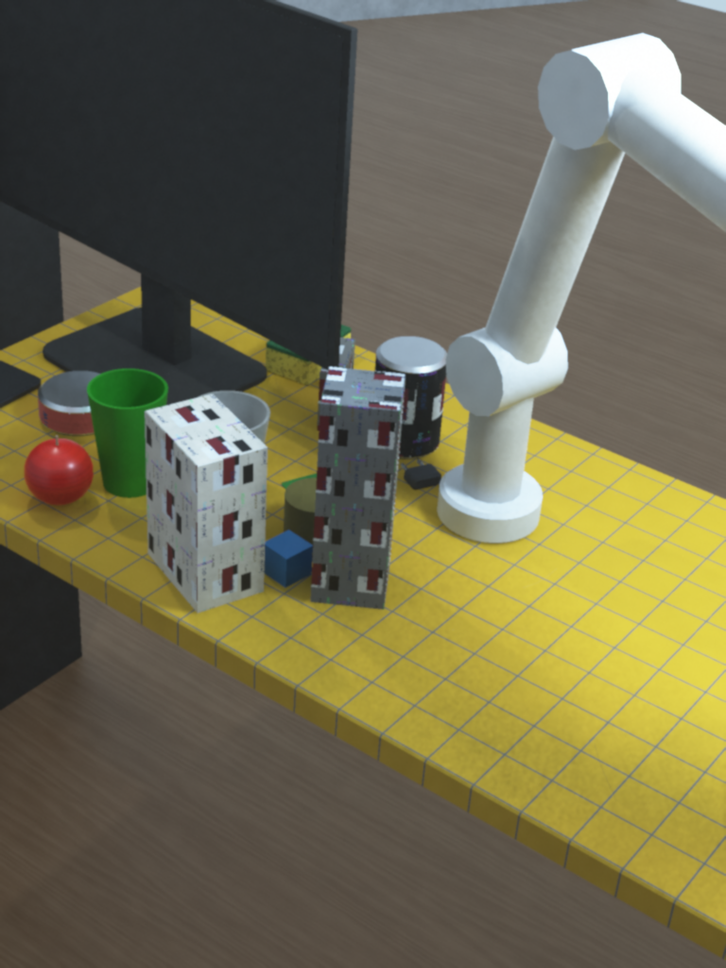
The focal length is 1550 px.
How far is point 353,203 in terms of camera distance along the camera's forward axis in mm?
4078

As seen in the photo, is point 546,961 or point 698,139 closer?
point 698,139

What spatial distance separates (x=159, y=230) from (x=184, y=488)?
419 mm

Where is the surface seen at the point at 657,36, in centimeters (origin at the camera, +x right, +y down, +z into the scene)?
(103.8, -157.8, 546.1)

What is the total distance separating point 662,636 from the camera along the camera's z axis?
54.91 inches

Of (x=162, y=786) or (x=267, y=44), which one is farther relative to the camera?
(x=162, y=786)

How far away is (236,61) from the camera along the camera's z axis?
1464 mm

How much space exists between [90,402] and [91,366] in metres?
0.253

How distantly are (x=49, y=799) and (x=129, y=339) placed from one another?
787mm

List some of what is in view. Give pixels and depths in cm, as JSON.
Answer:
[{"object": "can", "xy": [418, 390], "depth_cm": 156.9}, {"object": "box", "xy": [206, 501], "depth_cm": 132.2}]

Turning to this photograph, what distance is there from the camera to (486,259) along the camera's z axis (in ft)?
12.591

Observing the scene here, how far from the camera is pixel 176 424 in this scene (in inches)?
53.14

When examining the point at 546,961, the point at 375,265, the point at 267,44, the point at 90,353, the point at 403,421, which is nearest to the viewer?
the point at 267,44

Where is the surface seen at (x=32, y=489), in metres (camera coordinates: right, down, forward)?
(-0.317, 0.005, 1.487)

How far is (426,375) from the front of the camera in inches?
61.48

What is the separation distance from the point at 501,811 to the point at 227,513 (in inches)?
13.71

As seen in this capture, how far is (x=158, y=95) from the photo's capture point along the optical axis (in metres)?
1.562

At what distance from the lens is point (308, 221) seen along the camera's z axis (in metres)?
1.479
